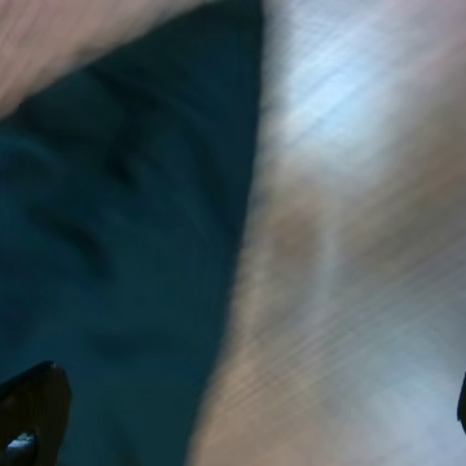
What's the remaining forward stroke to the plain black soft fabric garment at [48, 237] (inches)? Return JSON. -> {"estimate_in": 5.0}
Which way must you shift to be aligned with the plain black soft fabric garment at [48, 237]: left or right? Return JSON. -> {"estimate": "left"}
